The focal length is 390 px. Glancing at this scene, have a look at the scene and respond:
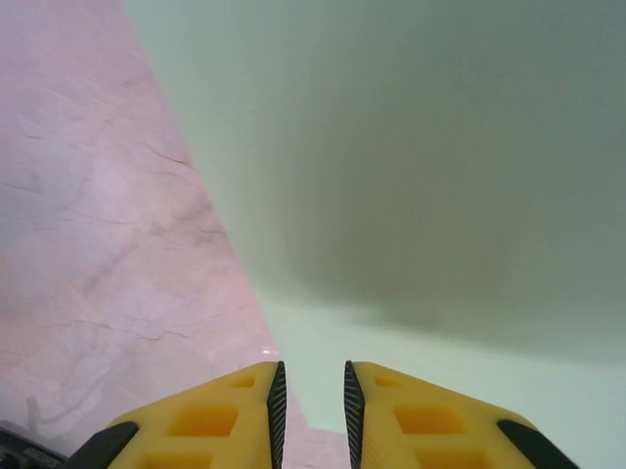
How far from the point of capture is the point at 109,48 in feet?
0.35

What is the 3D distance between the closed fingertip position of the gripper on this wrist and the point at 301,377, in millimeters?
46

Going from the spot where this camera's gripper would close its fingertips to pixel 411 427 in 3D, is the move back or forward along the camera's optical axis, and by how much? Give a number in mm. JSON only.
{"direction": "back", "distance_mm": 22}

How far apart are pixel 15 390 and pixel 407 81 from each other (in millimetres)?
352

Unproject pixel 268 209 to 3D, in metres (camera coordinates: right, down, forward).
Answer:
(-0.011, -0.007, 0.108)

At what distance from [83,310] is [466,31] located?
0.632ft

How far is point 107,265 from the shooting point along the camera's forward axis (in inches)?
6.18

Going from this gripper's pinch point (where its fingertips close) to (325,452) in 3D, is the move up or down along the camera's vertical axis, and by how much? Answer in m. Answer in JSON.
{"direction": "down", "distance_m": 0.051}

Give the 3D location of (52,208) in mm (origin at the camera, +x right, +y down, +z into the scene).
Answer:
(-105, -11, 156)

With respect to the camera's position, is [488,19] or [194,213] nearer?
[488,19]

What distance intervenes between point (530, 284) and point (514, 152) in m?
0.03

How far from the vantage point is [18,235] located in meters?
0.18

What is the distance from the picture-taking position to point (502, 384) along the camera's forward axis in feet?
0.33

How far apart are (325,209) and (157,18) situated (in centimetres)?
6.4

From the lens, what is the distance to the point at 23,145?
0.475ft

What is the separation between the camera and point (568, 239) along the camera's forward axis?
79 millimetres

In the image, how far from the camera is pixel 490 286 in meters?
0.09

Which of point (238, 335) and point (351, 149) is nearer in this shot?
point (351, 149)

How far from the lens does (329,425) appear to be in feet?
0.46

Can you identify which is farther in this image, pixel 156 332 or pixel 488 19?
pixel 156 332

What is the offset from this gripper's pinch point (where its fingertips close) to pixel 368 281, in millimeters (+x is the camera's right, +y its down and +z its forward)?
(15, -23, 12)

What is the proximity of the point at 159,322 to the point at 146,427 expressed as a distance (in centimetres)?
10.5

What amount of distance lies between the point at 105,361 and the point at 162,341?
0.06 m

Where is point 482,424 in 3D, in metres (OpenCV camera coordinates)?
(0.028, 0.030, 0.061)

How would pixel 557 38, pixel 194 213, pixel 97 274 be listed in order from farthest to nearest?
pixel 97 274 → pixel 194 213 → pixel 557 38

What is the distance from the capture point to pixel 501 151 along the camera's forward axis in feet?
0.25

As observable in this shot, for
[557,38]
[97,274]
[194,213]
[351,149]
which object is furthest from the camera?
[97,274]
